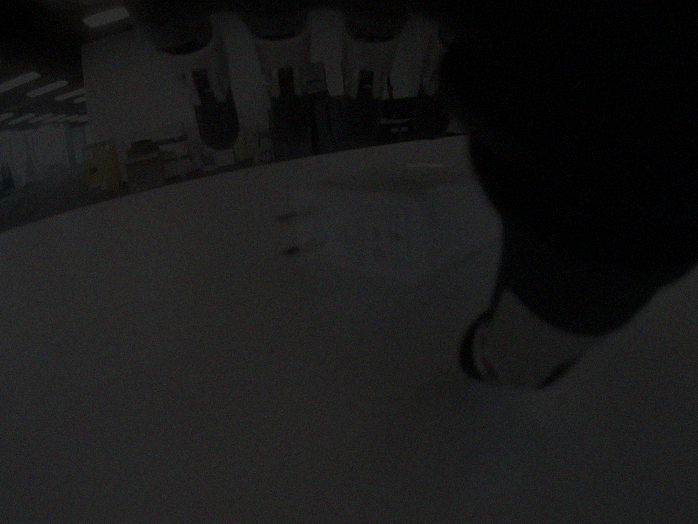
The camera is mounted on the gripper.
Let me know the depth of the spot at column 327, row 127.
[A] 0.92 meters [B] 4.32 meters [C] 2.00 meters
B
